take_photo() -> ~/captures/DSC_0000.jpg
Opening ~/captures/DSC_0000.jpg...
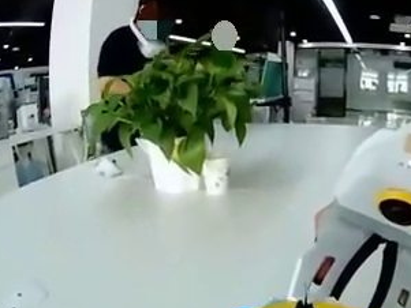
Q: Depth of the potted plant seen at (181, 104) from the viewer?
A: Roughly 50.0 centimeters
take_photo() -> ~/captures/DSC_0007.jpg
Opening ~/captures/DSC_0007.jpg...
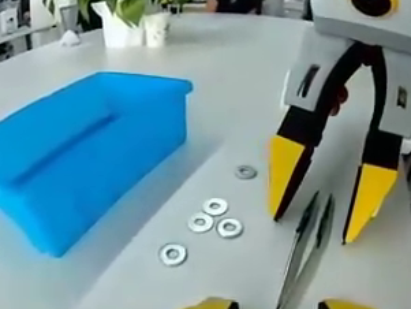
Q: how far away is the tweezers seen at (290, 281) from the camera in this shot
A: Roughly 13.1 centimeters
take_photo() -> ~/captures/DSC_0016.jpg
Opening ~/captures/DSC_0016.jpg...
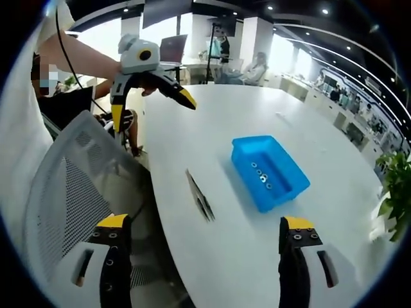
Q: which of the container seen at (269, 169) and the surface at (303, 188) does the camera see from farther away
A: The container seen at (269, 169)
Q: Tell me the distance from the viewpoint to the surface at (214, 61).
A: Roughly 189.8 centimeters
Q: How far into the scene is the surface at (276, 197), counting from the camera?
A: Roughly 24.6 centimeters
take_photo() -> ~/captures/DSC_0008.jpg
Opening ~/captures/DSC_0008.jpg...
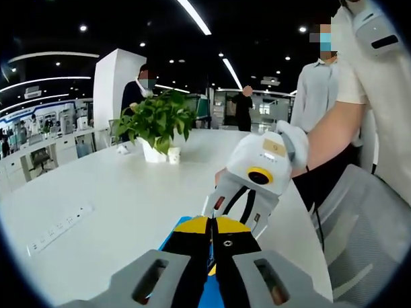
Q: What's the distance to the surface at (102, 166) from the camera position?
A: Roughly 57.3 centimeters
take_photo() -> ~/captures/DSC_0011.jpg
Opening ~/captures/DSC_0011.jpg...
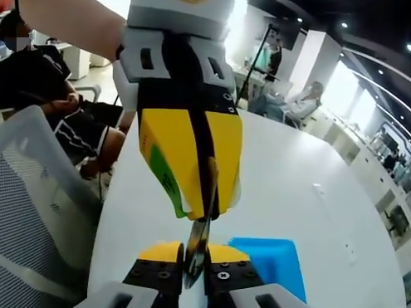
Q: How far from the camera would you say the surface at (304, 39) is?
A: Roughly 317.5 centimeters
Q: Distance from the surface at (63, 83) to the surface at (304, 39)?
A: Roughly 480.0 centimeters
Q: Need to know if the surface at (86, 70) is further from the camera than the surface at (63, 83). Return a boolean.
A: True
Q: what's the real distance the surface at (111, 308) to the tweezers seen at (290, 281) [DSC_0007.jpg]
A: Roughly 9.2 centimeters
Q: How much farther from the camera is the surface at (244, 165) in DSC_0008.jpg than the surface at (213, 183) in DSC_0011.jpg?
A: 7.9 centimeters
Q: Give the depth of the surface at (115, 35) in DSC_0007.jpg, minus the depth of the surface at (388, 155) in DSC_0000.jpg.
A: 54.2 centimeters
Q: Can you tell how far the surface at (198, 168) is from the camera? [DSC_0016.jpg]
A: Roughly 29.8 centimeters
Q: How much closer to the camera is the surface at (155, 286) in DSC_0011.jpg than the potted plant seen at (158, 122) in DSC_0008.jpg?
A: 44.0 centimeters
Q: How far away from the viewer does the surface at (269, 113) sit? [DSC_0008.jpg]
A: Roughly 453.9 centimeters
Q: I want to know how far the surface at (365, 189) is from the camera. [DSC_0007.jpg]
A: Roughly 13.8 centimeters
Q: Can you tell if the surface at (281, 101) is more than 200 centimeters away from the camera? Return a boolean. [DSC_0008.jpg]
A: True
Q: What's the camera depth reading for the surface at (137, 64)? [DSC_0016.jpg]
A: Roughly 17.5 centimeters
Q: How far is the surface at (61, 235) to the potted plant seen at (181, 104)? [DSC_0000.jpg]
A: Roughly 32.7 centimeters
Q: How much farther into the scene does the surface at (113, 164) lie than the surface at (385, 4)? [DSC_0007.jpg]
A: Roughly 6.4 centimeters
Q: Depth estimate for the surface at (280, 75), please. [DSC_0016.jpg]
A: Roughly 233.7 centimeters
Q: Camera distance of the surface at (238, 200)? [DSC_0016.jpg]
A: Roughly 24.4 centimeters
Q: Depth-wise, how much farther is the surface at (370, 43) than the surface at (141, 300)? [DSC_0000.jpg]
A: Roughly 387.3 centimeters
